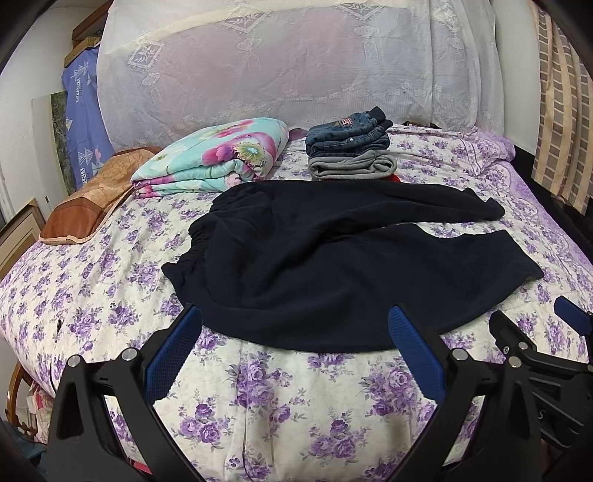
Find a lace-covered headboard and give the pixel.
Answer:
[297,63]

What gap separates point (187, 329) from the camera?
0.301 ft

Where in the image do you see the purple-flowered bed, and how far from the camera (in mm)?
(111, 267), 333 mm

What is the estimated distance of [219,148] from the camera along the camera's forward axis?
1.697 ft

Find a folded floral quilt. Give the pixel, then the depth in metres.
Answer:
[219,159], 0.517 metres

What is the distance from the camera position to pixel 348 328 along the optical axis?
0.241m

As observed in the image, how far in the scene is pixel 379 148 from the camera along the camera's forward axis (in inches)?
19.81

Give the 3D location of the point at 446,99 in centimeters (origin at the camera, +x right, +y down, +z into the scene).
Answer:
(59.0, -56.3, 60.7)

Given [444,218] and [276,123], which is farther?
[276,123]

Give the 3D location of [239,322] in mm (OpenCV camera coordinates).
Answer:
(-60, 85, 234)

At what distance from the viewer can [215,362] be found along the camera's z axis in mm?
204

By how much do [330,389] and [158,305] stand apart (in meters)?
0.249

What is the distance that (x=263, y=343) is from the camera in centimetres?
22.6

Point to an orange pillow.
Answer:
[89,200]

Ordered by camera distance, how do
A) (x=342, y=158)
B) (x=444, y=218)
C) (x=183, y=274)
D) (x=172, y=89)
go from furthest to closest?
(x=172, y=89), (x=342, y=158), (x=444, y=218), (x=183, y=274)

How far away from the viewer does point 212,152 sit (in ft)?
1.699

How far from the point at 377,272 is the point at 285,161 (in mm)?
544

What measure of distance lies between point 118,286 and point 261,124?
66.1 centimetres

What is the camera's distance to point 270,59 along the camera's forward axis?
0.642m

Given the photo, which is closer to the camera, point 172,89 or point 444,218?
point 444,218

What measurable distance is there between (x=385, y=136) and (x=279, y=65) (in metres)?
0.516
